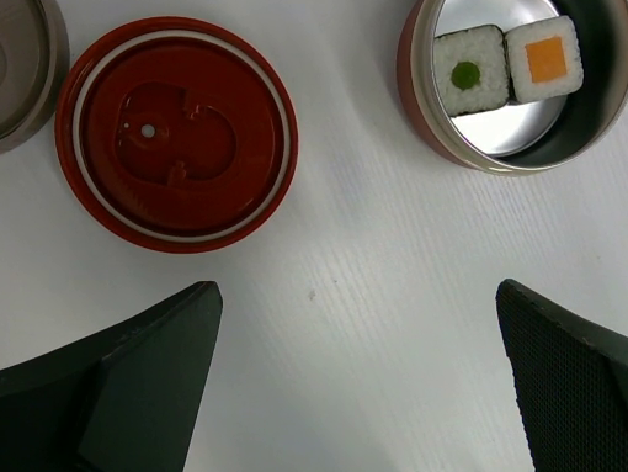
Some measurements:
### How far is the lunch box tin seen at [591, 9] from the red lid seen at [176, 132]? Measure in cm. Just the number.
22.5

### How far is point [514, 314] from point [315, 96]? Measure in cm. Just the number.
17.5

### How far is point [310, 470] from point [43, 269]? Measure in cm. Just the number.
19.8

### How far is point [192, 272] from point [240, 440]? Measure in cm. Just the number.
10.9

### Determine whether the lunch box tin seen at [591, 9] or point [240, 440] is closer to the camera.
lunch box tin seen at [591, 9]

